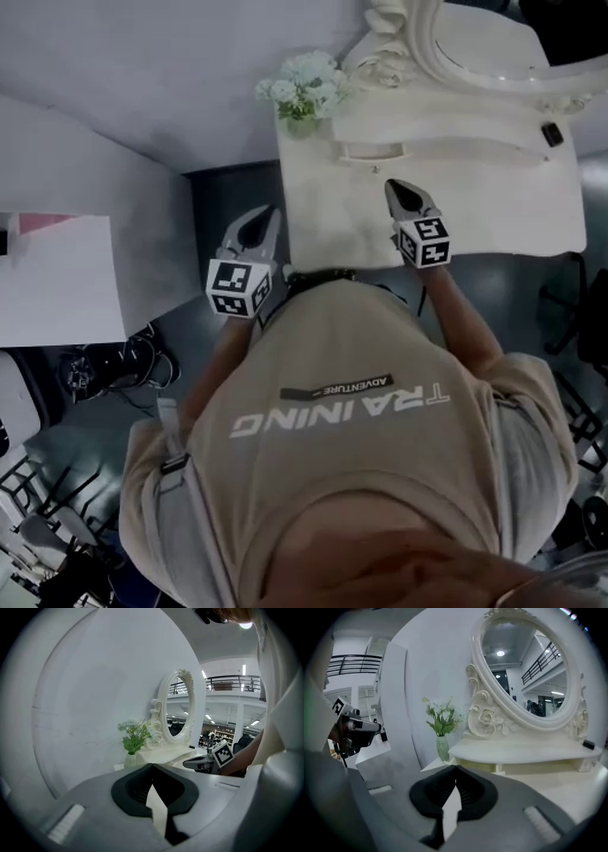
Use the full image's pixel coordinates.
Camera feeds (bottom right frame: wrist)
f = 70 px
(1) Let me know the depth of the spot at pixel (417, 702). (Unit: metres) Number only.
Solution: 0.560
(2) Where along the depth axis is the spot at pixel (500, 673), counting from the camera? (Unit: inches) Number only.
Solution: 9.3
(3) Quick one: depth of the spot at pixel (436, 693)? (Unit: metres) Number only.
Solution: 0.440
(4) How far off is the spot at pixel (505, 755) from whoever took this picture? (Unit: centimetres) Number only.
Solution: 18.4
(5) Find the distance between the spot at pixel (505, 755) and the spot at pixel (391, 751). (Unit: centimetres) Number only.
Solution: 85.3
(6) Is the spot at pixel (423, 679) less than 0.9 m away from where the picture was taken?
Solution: yep
